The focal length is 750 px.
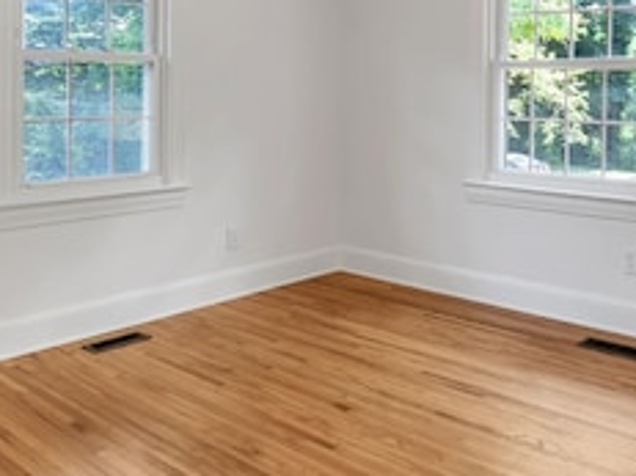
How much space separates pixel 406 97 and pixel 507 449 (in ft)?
8.66

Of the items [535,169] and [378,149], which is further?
[378,149]

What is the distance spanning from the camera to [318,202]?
5210mm

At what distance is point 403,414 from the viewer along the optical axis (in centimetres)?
308

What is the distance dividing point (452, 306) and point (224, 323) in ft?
4.21

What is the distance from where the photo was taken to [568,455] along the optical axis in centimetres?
268

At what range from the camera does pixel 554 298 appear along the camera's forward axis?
13.6 ft

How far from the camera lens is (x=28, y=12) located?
381cm

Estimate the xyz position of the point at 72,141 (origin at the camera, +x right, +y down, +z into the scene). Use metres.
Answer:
(-1.23, -0.53, 4.09)

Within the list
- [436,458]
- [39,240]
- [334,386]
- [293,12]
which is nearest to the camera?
[436,458]

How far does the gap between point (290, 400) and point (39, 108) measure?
1.94 m

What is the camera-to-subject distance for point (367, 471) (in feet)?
8.73

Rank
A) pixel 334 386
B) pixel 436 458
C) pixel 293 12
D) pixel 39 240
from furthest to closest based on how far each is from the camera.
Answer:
pixel 293 12, pixel 39 240, pixel 334 386, pixel 436 458

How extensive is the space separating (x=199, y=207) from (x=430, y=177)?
141cm

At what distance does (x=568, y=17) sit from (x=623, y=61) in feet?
1.49

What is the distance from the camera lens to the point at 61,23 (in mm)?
3945

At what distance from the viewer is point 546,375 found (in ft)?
11.1

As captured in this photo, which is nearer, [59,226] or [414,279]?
[59,226]

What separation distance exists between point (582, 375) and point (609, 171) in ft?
3.85

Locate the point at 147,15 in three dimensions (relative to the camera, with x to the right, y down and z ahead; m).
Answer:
(-0.93, -1.27, 4.25)

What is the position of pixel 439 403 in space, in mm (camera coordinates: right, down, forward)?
(515, 647, 3166)

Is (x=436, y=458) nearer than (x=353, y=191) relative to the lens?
Yes

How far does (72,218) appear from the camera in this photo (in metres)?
4.09
